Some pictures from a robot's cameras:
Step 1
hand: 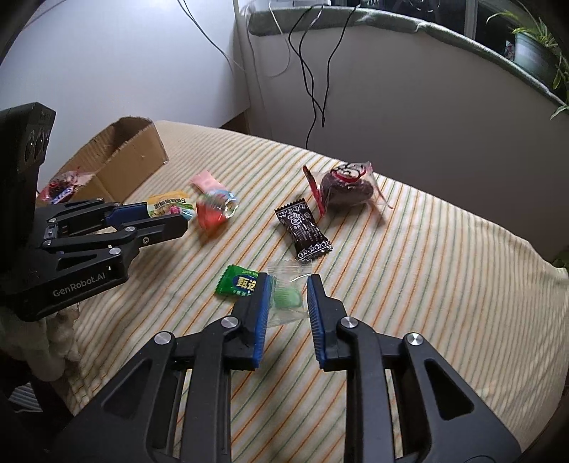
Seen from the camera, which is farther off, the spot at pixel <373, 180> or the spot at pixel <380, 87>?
The spot at pixel <380, 87>

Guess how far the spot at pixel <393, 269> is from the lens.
6.0 inches

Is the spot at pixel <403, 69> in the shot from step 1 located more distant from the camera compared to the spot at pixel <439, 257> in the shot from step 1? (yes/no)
Yes

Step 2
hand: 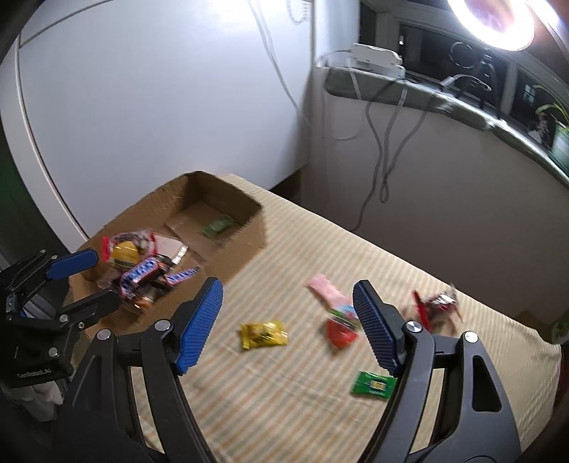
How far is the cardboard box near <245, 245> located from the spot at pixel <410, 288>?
8.4 inches

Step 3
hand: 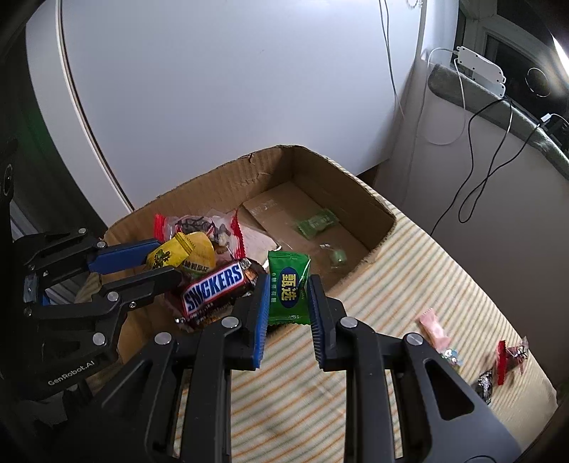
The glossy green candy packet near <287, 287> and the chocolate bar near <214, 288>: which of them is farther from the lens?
The chocolate bar

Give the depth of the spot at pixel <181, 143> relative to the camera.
8.8 inches

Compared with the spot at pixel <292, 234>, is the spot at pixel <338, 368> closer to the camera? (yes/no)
Yes

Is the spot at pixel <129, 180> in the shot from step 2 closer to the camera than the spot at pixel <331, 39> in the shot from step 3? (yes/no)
No

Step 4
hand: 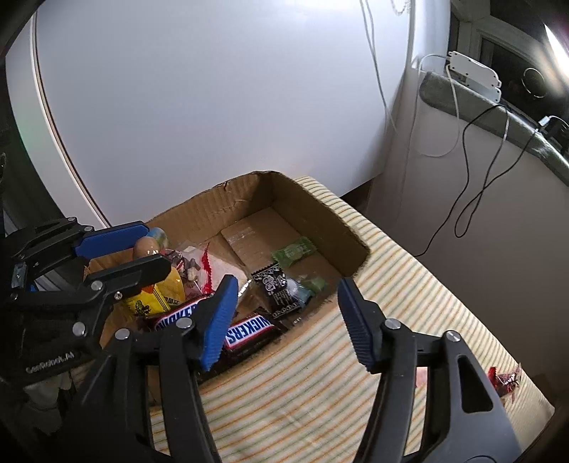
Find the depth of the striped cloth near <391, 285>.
8.5 inches

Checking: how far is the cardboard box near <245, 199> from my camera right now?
10.7 inches

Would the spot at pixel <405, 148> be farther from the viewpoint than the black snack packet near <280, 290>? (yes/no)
Yes

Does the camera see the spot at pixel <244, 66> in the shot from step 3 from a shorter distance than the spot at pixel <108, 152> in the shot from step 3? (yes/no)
No

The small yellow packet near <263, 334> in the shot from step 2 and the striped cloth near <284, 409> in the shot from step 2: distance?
3.3 inches

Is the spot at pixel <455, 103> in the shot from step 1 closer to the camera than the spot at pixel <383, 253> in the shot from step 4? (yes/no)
No

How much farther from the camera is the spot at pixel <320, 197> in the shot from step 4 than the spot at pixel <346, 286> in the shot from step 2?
2.7 inches

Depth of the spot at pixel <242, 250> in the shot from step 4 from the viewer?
9.7 inches

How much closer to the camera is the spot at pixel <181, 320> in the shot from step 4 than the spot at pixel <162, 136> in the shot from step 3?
5.0 inches

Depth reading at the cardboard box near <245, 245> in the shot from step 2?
9.9 inches

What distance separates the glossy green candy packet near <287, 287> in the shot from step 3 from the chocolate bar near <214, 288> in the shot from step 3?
2.3 inches

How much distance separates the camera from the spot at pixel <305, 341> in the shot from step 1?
5.1 inches

